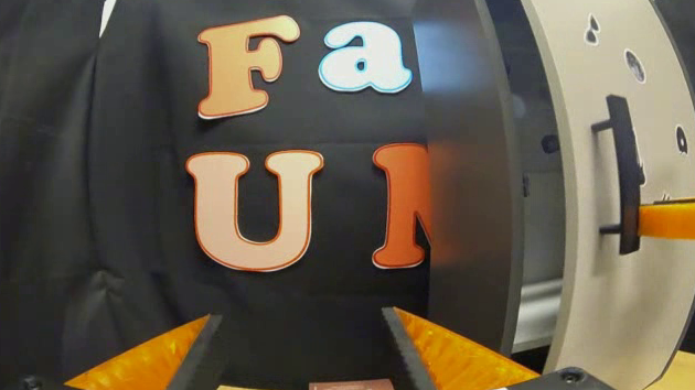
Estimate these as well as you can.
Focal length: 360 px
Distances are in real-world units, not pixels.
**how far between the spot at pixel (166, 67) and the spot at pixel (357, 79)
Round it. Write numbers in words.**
Twenty inches

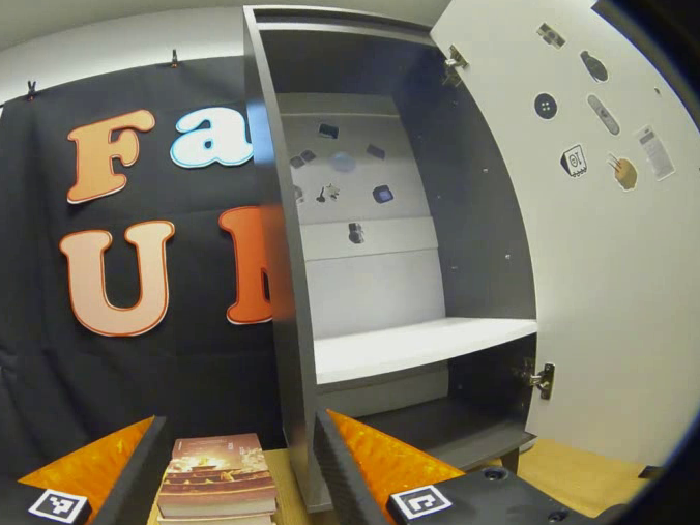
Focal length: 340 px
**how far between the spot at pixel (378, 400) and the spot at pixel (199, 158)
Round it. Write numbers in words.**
Thirty inches

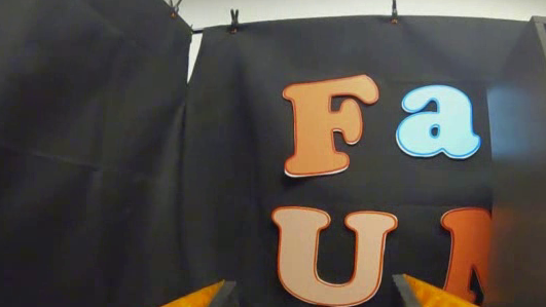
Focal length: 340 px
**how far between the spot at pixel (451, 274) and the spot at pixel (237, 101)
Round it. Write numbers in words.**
Thirty-two inches

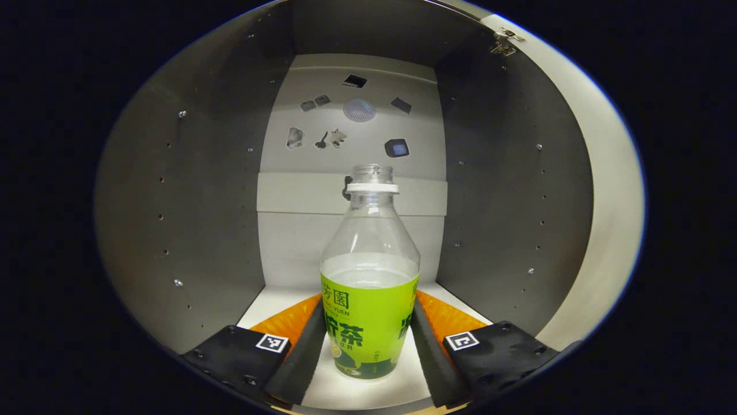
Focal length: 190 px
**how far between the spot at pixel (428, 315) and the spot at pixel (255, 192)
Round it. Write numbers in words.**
Twelve inches

